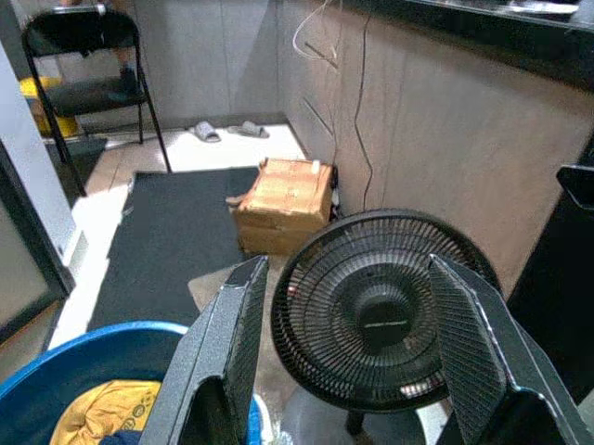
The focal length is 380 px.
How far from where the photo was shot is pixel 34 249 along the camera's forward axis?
1.029 m

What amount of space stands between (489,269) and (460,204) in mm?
234

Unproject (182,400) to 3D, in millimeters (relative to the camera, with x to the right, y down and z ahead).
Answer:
(-21, 31, 66)

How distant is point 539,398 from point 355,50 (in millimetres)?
1171

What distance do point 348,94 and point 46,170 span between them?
93.0cm

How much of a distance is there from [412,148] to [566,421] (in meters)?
0.862

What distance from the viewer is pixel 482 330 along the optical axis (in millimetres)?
78

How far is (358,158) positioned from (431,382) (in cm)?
76.8

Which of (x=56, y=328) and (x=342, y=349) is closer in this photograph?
(x=342, y=349)

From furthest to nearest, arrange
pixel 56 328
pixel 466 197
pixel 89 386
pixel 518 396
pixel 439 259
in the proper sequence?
pixel 56 328, pixel 466 197, pixel 89 386, pixel 439 259, pixel 518 396

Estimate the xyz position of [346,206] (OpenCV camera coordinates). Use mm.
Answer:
(165, -61, 1343)

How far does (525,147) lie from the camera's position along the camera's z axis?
54.7cm

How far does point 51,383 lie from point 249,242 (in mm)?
848

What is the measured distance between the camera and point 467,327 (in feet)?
0.275

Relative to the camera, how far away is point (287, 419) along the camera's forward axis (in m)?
0.857

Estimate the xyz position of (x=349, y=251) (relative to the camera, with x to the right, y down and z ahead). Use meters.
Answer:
(0.067, 0.038, 0.516)

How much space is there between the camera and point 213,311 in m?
0.085

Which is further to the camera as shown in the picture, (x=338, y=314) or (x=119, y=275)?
(x=119, y=275)

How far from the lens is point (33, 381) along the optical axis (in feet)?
1.422

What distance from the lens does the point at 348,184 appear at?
4.272ft

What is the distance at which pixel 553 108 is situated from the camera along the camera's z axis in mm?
493

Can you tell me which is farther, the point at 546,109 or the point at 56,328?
the point at 56,328

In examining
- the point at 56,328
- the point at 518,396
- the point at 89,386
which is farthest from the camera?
the point at 56,328
